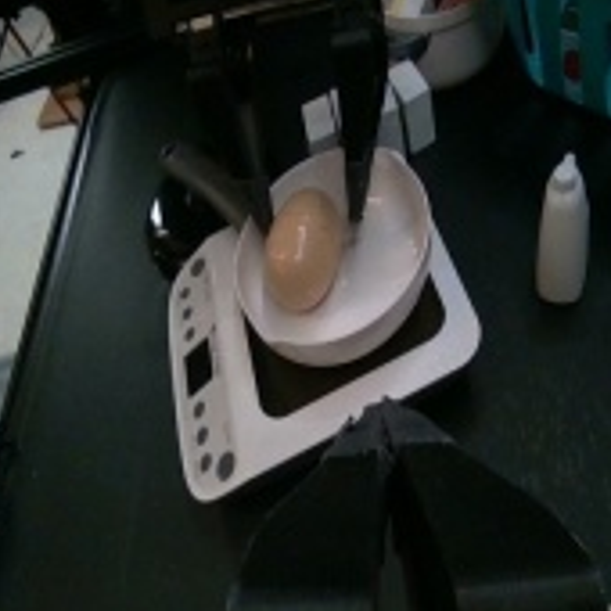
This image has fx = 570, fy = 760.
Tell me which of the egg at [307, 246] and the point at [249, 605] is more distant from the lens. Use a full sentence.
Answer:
Of the egg at [307, 246] and the point at [249, 605], the more distant from the viewpoint is the egg at [307, 246].
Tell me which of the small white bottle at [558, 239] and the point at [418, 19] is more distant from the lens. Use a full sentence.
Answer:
Of the small white bottle at [558, 239] and the point at [418, 19], the more distant from the viewpoint is the point at [418, 19].
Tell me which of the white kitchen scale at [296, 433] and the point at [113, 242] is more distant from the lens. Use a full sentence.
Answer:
Of the white kitchen scale at [296, 433] and the point at [113, 242], the more distant from the viewpoint is the point at [113, 242].
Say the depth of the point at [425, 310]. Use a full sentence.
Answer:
The depth of the point at [425, 310] is 30.8 cm.
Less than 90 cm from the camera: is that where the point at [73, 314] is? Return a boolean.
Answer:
true
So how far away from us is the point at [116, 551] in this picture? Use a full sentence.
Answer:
The distance from the camera to the point at [116, 551] is 32.7 cm.
